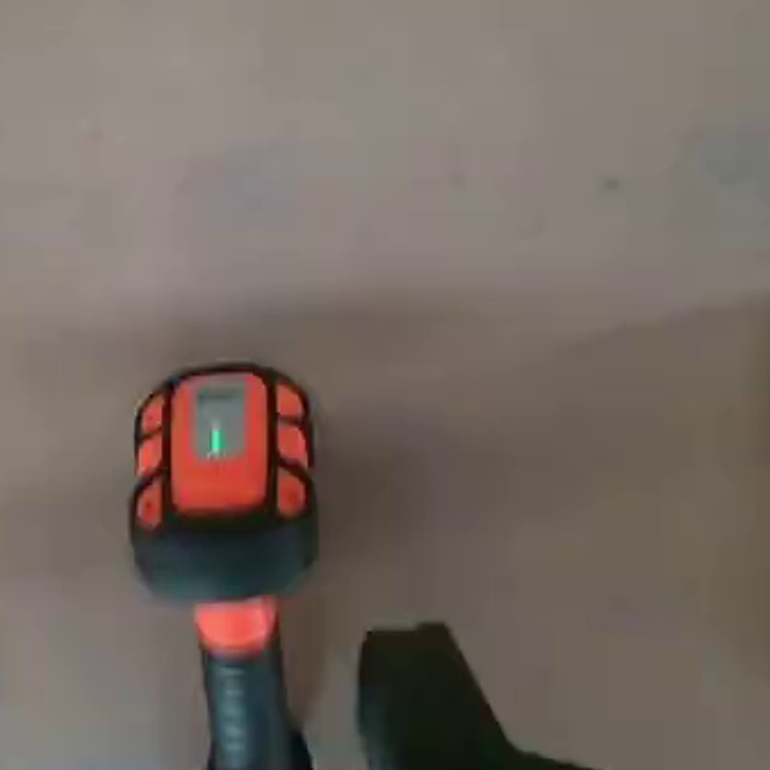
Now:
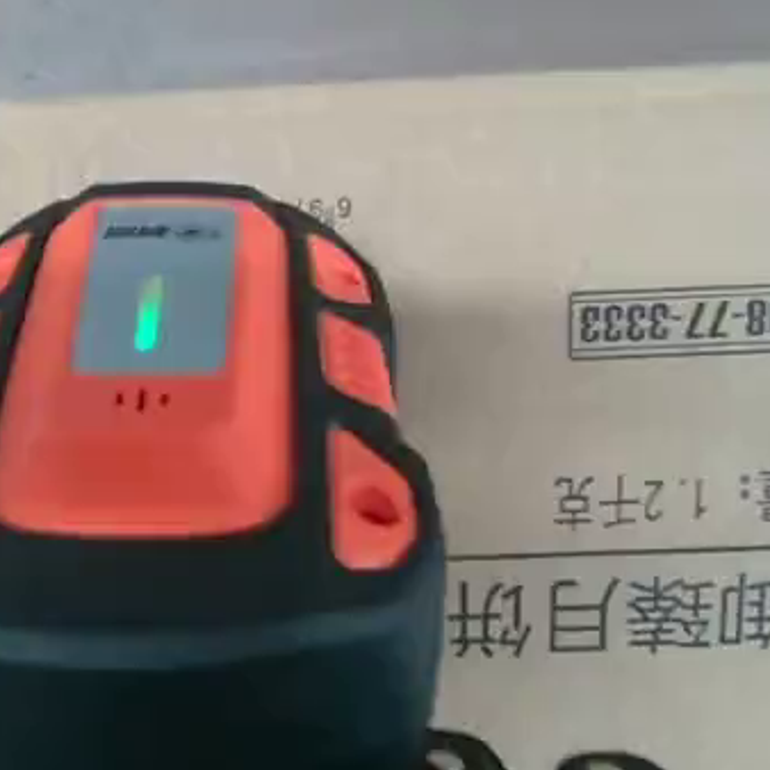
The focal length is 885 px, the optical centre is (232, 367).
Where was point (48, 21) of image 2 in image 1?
[699, 157]
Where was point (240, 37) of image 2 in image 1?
out of view
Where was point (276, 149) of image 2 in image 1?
out of view
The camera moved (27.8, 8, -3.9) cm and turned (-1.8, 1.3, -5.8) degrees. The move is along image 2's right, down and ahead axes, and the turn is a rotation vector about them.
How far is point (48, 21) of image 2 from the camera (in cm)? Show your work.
In image 1: (699, 157)
Lens distortion: small
Without the rotation = (699, 157) rotated by (1.8, -1.3, 5.8) degrees = (697, 177)
Parallax in x = 697 - 48 = 649 px
Pixels from centre = 697 - 232 = 465 px
Depth = (focal length * move right - pixels from centre * move ahead) / parallax = (885 * 27.8 - 465 * (-3.9)) / 649 = (24603 - (-1813.5)) / 649 = 26416.5 / 649 = 40.7 cm
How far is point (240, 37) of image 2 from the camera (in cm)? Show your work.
In image 1: out of view, so can't triangulate
Depth ~ 40.3 cm
